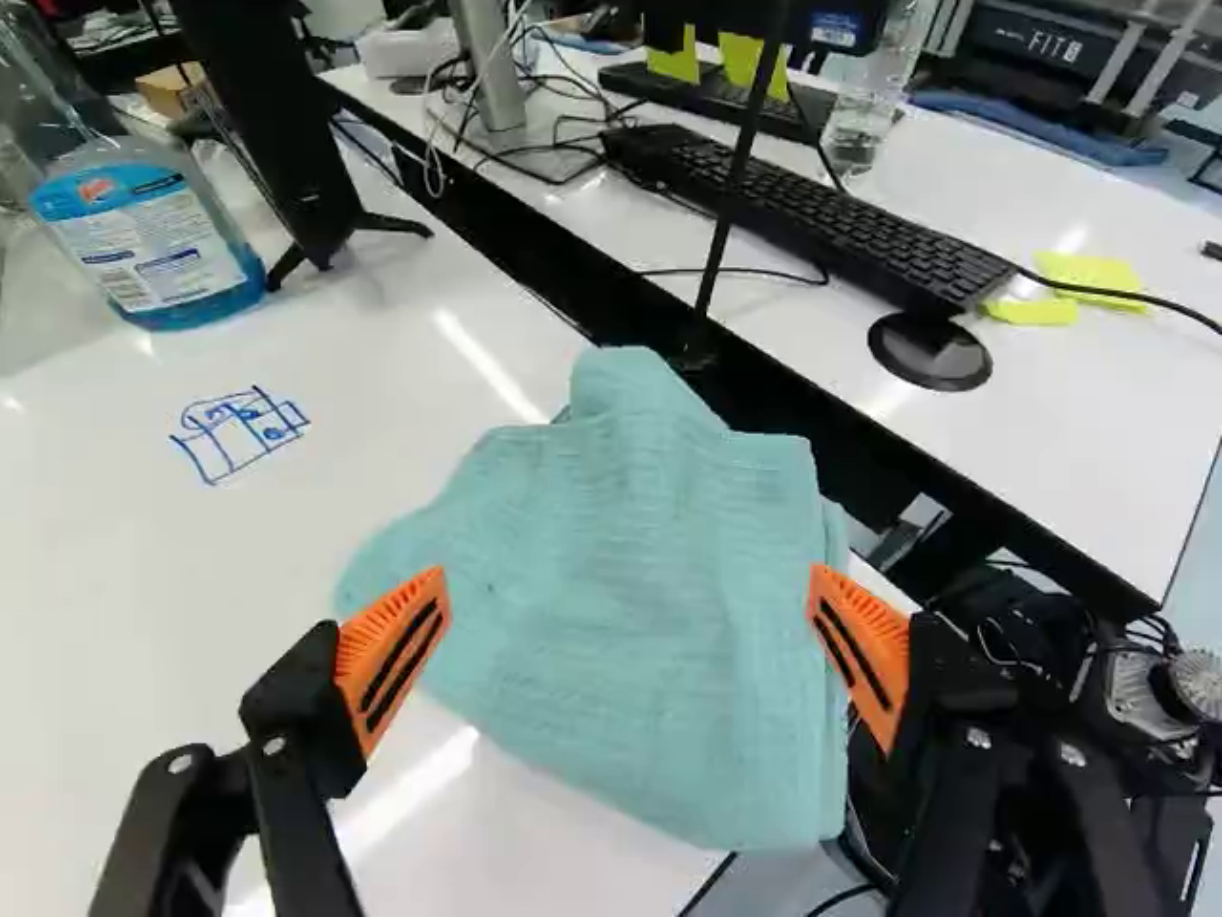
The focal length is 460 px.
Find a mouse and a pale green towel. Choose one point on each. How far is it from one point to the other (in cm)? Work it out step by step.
Mouse: pixel (930, 352), depth ≈ 34.5 cm
Pale green towel: pixel (611, 593), depth ≈ 21.4 cm
Difference across the image ≈ 28.0 cm
Depth difference = 34.5 - 21.4 = 13.1 cm
Total distance = √(difference across the image² + depth difference²) = √(28.0² + 13.1²) = 30.9 cm
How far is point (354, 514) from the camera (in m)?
0.269
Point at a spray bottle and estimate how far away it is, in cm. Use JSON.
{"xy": [153, 211], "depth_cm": 30.9}
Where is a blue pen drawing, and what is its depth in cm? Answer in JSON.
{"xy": [241, 430], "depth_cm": 30.8}
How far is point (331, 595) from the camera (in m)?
0.239
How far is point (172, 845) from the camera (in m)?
0.082
